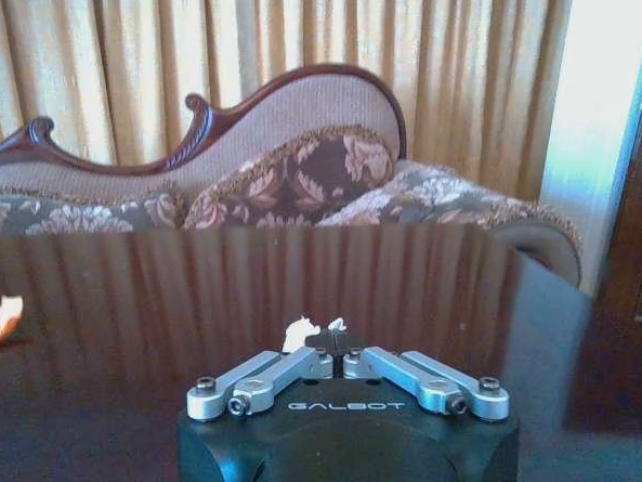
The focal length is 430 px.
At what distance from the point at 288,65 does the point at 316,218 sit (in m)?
1.035

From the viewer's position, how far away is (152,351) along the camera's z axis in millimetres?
271

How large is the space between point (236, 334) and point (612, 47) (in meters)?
1.854

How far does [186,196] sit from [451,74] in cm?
153.0

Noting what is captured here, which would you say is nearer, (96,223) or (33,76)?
(96,223)

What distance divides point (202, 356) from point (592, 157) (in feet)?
6.045

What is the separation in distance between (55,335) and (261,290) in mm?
153

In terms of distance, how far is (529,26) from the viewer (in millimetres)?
2173

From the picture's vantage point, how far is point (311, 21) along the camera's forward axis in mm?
2042

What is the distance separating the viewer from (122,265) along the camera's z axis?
1.322 feet

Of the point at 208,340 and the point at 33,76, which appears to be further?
the point at 33,76

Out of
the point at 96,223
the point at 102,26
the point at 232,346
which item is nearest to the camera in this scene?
the point at 232,346

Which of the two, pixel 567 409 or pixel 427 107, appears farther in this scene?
pixel 427 107

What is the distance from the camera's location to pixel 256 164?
143.1 centimetres

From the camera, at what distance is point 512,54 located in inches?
87.80

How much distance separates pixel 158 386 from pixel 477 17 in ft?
7.819

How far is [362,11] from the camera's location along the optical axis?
2.055 m

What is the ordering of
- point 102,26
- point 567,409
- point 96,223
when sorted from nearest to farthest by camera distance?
1. point 567,409
2. point 96,223
3. point 102,26

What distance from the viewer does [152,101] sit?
2.024m

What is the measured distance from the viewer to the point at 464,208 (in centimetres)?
101.2

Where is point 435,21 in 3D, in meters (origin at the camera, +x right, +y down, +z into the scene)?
(0.566, -1.087, 2.101)

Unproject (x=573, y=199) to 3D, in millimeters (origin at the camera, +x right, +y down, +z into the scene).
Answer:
(1050, -171, 1779)

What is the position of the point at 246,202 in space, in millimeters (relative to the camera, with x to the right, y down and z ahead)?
(-248, -129, 1406)
